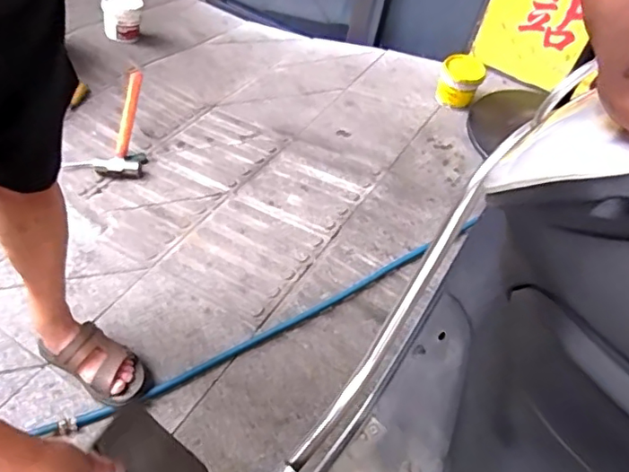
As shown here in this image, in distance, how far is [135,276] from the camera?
122.3 cm

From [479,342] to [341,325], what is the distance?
579 millimetres

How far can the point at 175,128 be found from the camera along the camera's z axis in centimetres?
160.2

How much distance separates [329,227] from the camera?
4.334 ft

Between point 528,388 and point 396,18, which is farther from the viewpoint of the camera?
point 396,18

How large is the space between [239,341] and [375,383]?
0.50 meters

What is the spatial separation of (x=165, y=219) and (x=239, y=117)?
44.0 centimetres

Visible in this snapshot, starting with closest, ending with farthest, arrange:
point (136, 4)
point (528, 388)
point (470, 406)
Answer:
1. point (528, 388)
2. point (470, 406)
3. point (136, 4)

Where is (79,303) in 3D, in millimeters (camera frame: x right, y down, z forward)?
(-500, 144, 1175)

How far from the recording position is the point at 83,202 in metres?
1.35

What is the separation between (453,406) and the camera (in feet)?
2.11

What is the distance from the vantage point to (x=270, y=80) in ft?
5.84

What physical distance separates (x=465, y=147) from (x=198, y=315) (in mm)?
867

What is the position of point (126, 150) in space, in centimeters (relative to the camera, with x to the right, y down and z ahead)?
(-49.9, -22.7, 146.5)

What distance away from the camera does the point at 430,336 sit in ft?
2.13

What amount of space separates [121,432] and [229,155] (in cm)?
89.1

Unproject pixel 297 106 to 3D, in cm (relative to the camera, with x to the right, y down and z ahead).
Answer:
(-5.1, -38.7, 166.5)

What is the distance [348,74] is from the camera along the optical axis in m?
1.81

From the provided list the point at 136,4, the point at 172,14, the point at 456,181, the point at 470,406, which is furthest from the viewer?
the point at 172,14

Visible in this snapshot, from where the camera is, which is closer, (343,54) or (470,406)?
(470,406)

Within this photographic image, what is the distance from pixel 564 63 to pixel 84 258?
1380mm

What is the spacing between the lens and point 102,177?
142.7 cm

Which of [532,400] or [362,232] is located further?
[362,232]
